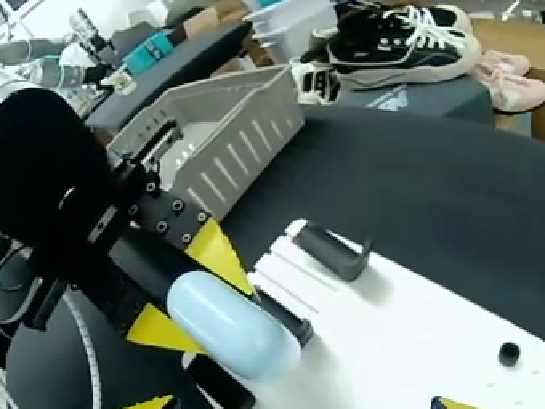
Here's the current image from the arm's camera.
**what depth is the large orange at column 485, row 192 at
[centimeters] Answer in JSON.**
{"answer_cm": null}

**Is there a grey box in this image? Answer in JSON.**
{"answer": true}

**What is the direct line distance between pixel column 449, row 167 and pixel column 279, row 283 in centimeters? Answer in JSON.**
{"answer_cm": 17.4}

